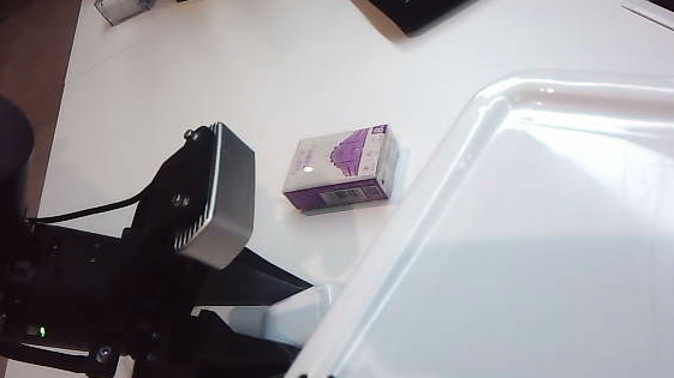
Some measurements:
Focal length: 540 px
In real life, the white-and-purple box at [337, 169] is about 8.1 centimeters long.
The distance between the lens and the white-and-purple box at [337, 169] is 38.1 centimeters.
